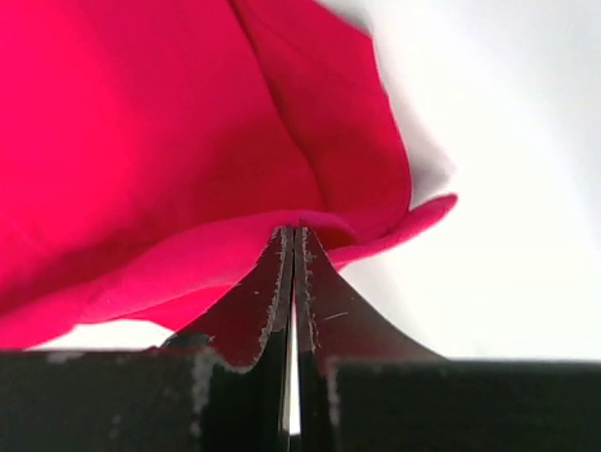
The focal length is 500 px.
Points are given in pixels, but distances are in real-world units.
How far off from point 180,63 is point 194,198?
71 mm

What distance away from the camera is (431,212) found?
256mm

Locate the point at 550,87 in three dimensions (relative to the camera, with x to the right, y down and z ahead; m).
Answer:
(0.116, -0.065, 0.227)

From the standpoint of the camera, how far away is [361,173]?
0.836 ft

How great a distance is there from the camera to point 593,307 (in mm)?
274

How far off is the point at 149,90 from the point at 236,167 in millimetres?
58

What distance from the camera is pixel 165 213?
274 mm

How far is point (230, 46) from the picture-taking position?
0.235 m

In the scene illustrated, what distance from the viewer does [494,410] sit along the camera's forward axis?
0.125 feet

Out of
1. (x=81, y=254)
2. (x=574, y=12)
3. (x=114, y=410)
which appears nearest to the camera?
(x=114, y=410)

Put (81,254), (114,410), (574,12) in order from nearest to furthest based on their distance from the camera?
(114,410), (574,12), (81,254)

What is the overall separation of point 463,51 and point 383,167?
0.065 metres

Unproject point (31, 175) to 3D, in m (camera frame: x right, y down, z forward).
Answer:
(-0.149, -0.028, 0.267)

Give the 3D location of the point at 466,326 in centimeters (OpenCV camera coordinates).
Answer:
(10.0, 5.9, 29.4)

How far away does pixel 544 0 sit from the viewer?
8.34 inches

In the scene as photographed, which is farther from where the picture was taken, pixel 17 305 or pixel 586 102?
pixel 17 305

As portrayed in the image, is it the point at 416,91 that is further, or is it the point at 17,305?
the point at 17,305

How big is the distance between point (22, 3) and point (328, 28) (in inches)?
5.67

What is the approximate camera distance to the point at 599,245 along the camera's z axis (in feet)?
0.845

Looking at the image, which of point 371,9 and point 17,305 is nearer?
point 371,9

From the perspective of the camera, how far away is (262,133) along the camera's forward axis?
0.829ft

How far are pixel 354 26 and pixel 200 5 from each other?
0.235ft

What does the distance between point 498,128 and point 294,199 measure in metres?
0.107
